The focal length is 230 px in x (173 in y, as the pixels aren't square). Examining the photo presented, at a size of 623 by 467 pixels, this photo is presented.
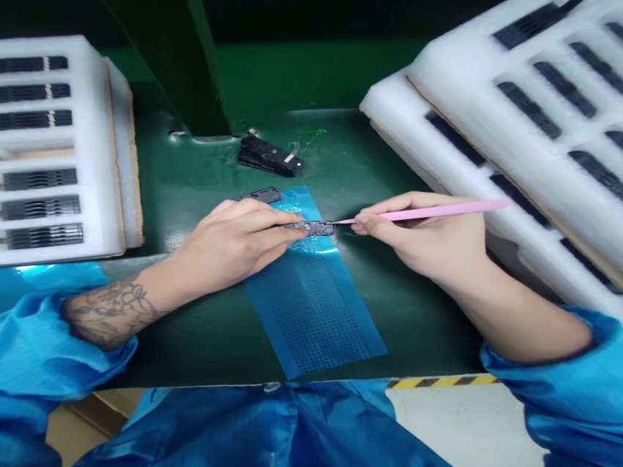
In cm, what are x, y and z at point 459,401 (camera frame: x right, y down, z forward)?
(60.9, 92.8, 104.9)

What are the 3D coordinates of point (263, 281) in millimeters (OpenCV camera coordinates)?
(-51, 69, 241)

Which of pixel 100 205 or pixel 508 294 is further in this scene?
pixel 508 294

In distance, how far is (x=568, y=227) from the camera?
228mm

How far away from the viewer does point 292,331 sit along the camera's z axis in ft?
0.790

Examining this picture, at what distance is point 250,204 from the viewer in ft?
0.663

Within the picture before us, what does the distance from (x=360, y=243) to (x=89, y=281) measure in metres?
0.298

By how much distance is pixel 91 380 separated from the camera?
0.158 metres

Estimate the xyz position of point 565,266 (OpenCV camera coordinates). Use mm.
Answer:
(212, 38, 235)

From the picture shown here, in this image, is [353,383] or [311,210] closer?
[311,210]

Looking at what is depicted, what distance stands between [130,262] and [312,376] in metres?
0.251

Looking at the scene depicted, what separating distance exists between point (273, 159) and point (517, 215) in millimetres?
223

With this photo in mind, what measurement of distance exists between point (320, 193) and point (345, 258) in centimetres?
9.8

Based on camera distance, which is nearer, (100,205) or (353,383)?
(100,205)

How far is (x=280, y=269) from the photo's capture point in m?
0.246

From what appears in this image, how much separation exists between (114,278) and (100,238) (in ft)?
0.283

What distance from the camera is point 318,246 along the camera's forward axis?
25.8 centimetres

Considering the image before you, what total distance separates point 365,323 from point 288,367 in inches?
3.97

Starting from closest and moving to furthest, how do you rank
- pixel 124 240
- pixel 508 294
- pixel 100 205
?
pixel 100 205, pixel 124 240, pixel 508 294

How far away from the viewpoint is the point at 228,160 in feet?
0.807

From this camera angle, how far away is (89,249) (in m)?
0.161

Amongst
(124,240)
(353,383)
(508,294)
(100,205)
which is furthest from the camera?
(353,383)

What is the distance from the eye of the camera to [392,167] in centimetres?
28.3
